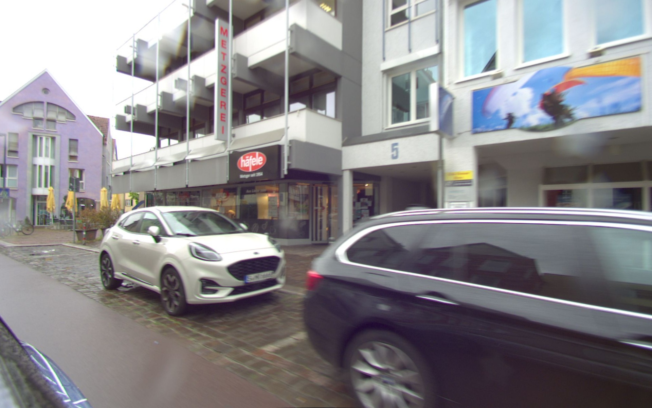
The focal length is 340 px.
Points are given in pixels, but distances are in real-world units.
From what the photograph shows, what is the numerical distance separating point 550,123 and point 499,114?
1.00 meters

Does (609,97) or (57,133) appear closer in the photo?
(609,97)

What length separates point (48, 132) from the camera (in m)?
32.7

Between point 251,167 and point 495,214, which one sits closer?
point 495,214

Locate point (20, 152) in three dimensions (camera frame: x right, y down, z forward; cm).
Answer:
(-2795, -452, 3156)

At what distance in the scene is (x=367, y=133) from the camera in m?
11.5

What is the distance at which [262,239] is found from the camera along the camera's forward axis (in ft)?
17.4

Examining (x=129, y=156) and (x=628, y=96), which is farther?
(x=129, y=156)

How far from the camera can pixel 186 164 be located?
14077 mm

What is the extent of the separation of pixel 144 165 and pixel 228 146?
22.7ft

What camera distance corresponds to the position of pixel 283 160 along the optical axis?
10240 mm

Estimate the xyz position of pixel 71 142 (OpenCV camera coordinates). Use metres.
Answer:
(-25.01, -5.88, 33.90)

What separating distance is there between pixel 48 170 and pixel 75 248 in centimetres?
2557

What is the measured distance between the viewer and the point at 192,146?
1517 centimetres

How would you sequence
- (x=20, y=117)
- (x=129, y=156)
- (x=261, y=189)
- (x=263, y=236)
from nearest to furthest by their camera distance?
1. (x=263, y=236)
2. (x=261, y=189)
3. (x=129, y=156)
4. (x=20, y=117)

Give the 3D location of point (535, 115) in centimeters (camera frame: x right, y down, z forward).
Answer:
(440, -174, 695)

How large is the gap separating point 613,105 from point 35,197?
42474 millimetres

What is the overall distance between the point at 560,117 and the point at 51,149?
40.9m

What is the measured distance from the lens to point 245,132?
12617 millimetres

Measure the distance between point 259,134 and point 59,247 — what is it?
33.9ft

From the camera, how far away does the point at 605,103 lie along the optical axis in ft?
20.5

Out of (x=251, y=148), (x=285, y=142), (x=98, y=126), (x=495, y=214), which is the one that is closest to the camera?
(x=495, y=214)

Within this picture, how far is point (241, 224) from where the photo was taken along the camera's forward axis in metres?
6.09
